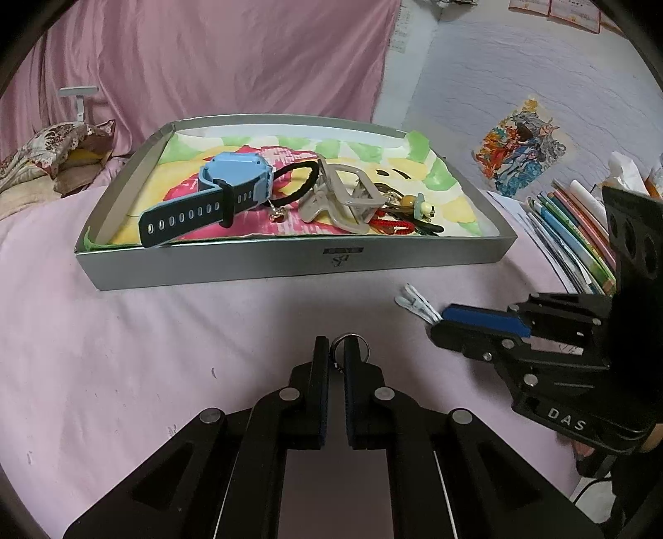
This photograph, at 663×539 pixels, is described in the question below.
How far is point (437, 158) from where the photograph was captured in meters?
0.294

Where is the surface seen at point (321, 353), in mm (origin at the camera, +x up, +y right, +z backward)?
(-31, -5, -104)

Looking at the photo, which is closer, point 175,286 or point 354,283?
point 175,286

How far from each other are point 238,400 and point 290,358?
3.4cm

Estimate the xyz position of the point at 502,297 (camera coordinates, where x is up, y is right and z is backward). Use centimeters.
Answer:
(-1.6, 14.9, -19.0)

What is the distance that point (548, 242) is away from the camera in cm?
28.4

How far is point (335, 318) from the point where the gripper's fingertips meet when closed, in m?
0.019

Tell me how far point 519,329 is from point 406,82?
4.404 ft

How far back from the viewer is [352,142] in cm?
32.9

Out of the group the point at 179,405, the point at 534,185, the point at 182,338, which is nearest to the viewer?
the point at 179,405

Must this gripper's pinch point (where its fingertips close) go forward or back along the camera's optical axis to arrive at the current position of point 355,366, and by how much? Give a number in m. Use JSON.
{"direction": "back", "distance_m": 0.035}

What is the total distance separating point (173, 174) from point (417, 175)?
0.954 feet

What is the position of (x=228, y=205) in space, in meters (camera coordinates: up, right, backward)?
(0.040, -0.056, -0.124)

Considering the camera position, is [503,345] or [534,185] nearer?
[503,345]

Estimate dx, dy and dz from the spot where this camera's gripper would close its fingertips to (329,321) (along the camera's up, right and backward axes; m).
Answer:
(0.011, -0.002, -0.012)

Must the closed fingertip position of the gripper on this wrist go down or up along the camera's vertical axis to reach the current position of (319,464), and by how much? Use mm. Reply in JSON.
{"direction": "down", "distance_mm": 49}

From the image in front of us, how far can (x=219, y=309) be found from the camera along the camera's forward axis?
131mm

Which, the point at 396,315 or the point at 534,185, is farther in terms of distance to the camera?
the point at 534,185

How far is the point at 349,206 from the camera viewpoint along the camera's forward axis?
165 mm

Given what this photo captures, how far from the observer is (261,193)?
6.35 inches

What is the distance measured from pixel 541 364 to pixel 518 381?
0.014m

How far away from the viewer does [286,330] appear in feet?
0.438

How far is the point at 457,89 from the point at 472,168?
380mm

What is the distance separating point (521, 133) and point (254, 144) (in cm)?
84.3

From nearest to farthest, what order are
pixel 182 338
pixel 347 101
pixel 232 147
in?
1. pixel 182 338
2. pixel 232 147
3. pixel 347 101

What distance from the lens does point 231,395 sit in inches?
4.11

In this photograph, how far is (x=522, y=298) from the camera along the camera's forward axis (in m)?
0.195
